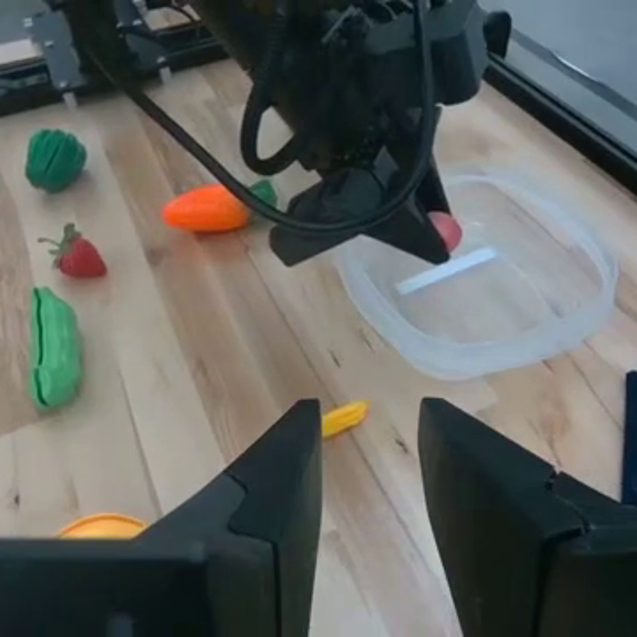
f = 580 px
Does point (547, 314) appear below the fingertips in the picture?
No.
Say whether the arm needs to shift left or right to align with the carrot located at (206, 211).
Should be left.
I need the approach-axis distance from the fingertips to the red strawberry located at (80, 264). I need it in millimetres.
About 335 millimetres along the axis.
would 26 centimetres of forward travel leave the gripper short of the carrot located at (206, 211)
Yes
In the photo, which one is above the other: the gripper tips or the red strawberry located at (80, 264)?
In the photo, the red strawberry located at (80, 264) is above the gripper tips.
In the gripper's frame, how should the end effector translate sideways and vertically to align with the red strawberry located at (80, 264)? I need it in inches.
The gripper should go 7.6 inches to the left and 2.3 inches down.
